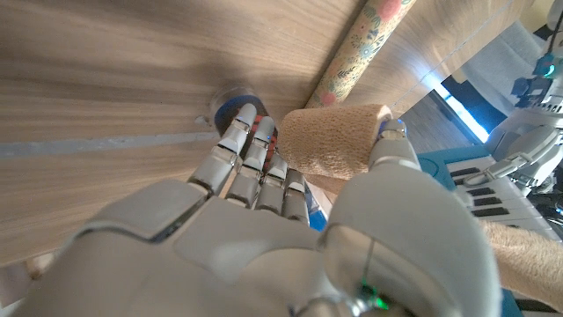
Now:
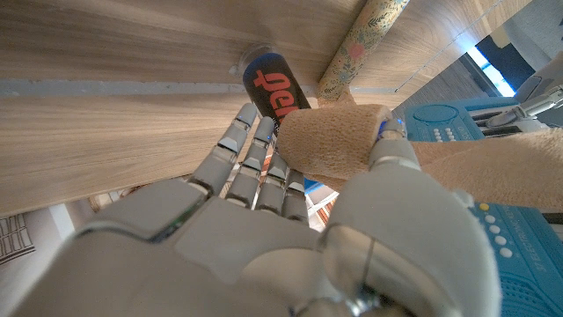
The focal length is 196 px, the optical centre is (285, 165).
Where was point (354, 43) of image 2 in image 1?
[326, 91]
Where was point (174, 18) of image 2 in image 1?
[124, 76]
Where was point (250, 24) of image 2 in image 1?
[215, 78]
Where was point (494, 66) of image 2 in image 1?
[457, 99]
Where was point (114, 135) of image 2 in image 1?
[56, 194]
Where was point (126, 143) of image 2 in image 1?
[72, 200]
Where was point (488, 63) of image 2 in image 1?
[451, 96]
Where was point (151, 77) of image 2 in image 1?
[100, 133]
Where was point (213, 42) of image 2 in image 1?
[174, 96]
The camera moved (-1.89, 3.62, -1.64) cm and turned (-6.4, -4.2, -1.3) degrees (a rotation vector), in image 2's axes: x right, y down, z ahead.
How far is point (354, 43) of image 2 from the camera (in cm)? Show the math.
Match in image 1: (326, 91)
Lens distortion: small, but non-square pixels can throw off triangulation
Estimated depth ≈ 29.9 cm
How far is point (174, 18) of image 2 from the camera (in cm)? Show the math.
Match in image 1: (124, 76)
Lens distortion: small, but non-square pixels can throw off triangulation
Estimated depth ≈ 18.4 cm
